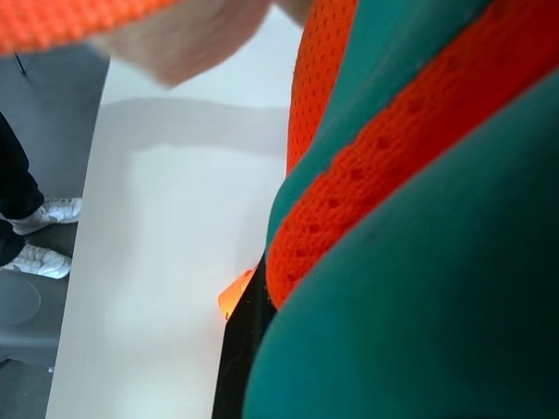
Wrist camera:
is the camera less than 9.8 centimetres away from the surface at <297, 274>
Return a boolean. True
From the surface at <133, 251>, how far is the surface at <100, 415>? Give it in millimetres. 114 millimetres
